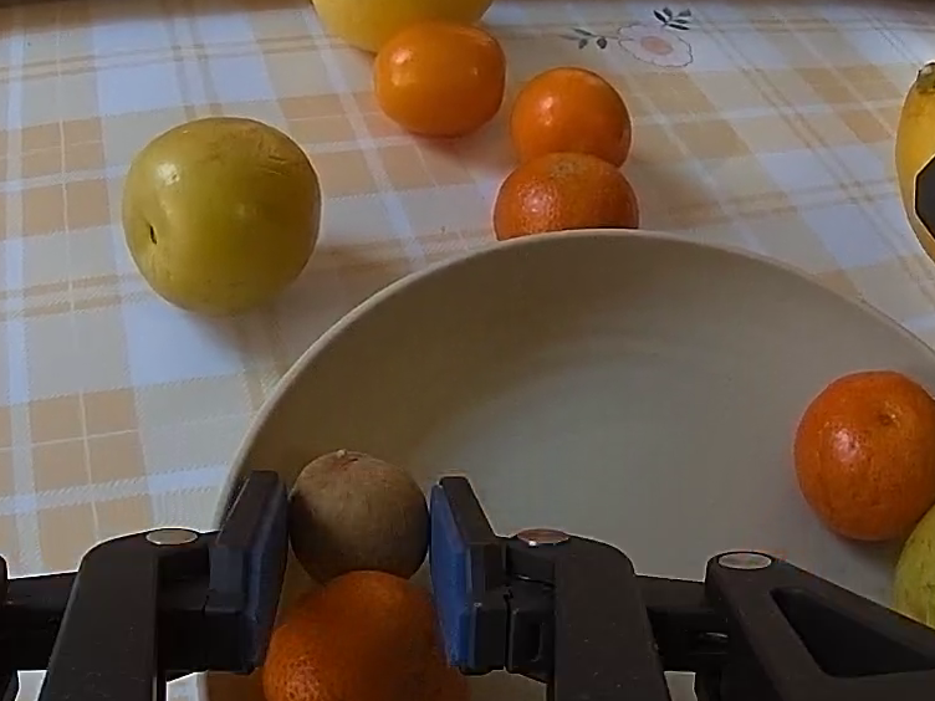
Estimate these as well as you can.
To land on the round yellow fruit located at (221, 215), should the cream bowl located at (570, 356) move up or down on screen? up
depth check: moving the cream bowl located at (570, 356) to the small brown fruit located at (358, 513), does it go closer to the camera or farther from it? closer
With the wrist camera held in place, toward which side should the round yellow fruit located at (221, 215) be moved to centre it horizontally in the image? right
